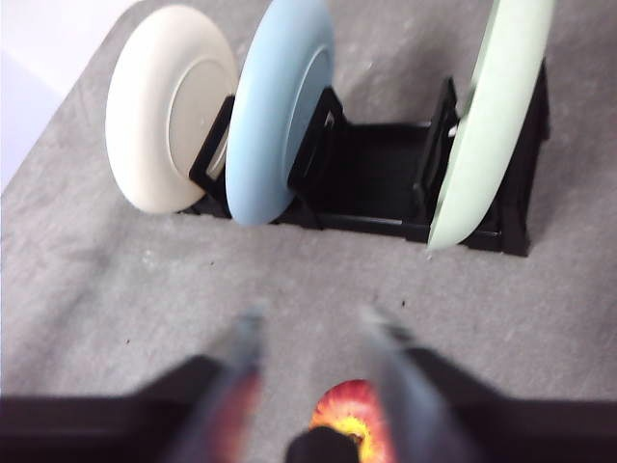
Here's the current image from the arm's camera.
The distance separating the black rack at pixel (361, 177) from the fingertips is 0.301 m.
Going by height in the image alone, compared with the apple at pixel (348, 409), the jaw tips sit higher.
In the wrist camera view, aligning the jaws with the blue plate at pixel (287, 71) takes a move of 0.018 m left and 0.066 m up.
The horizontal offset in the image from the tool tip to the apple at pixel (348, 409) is 0.020 m right.
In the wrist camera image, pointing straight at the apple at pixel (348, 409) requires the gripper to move down.
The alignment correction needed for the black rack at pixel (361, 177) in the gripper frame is 0.044 m right and 0.033 m down.
